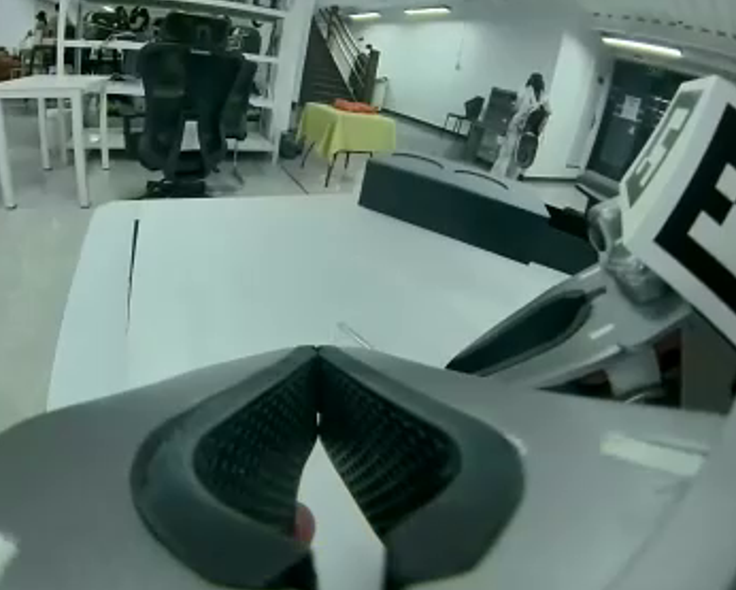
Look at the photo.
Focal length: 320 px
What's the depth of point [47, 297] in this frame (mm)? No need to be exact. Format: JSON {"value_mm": 1006}
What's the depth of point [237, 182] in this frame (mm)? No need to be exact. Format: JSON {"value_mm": 2299}
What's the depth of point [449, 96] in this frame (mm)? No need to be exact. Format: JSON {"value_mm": 4811}
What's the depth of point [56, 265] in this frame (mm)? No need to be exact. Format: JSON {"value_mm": 1129}
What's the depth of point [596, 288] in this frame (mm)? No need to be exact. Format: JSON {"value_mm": 157}
